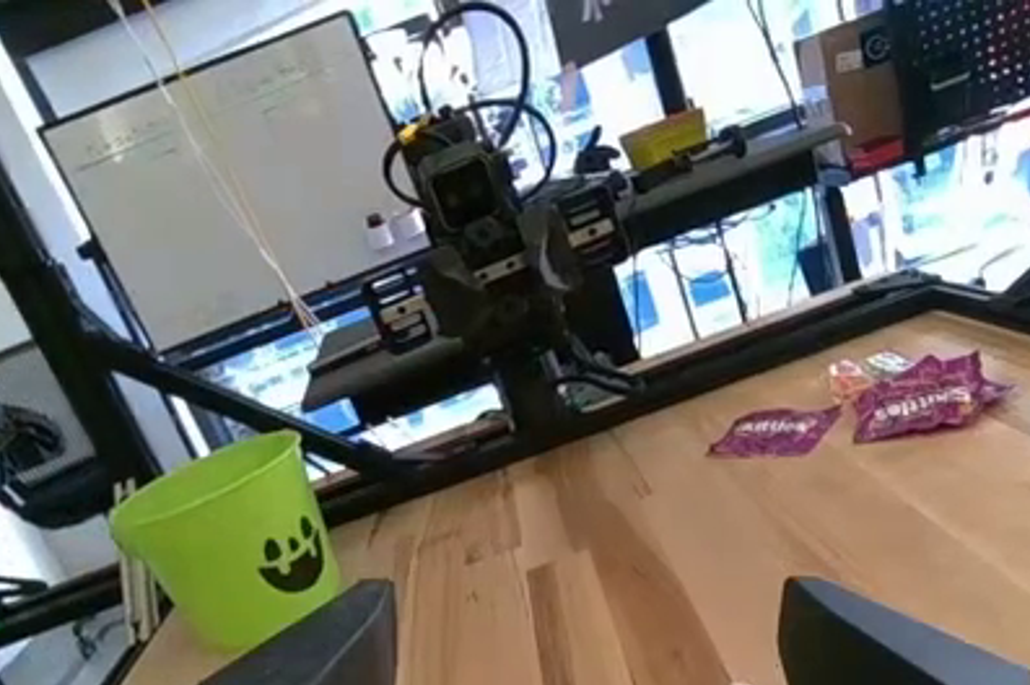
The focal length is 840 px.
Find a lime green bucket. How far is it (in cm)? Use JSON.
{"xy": [232, 540], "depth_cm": 56.7}
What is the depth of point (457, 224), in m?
0.58
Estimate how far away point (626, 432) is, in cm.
73.6
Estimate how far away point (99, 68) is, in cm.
327.5
